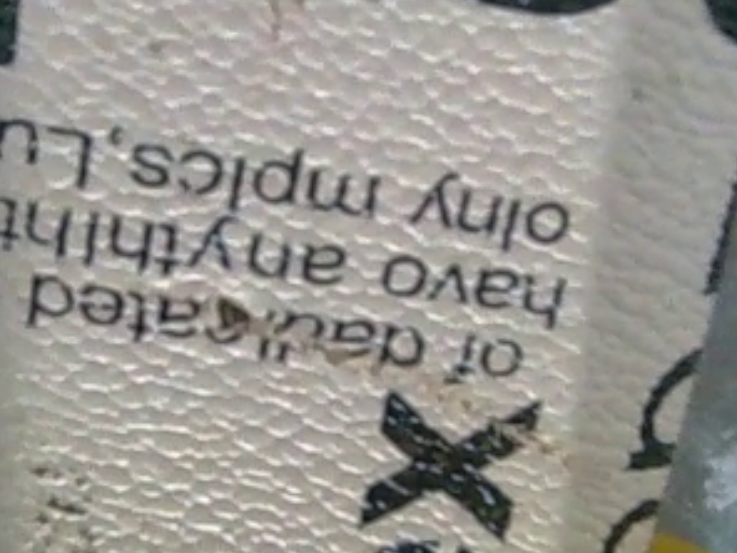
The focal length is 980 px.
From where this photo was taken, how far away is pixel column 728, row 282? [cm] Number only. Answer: 9.3
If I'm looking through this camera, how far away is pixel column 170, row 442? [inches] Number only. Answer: 2.3
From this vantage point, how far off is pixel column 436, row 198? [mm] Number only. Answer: 56
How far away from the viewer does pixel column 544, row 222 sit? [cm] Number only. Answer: 5.8
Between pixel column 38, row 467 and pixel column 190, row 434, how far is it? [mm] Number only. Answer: 9
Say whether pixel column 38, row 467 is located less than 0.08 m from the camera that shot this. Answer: Yep.
